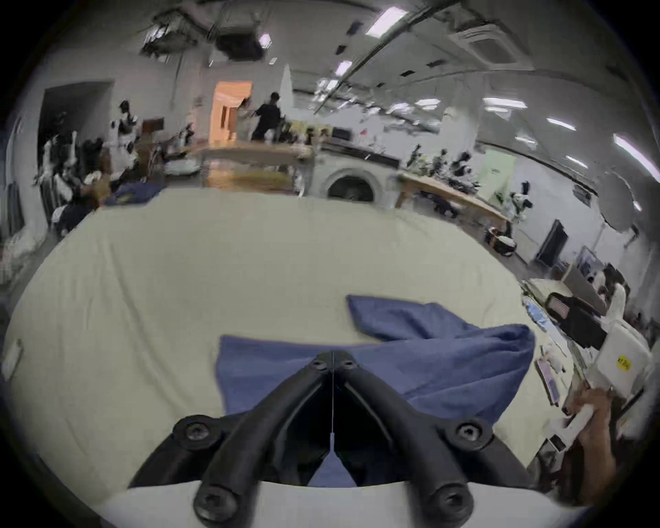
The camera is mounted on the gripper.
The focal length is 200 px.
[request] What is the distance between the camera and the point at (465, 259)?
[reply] about 68.1 cm
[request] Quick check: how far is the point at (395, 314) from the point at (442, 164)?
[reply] about 558.4 cm
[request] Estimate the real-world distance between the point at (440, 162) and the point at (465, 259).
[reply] about 513.8 cm
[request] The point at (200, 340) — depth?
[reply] about 23.2 cm
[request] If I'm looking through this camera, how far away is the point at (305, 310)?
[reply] about 33.1 cm
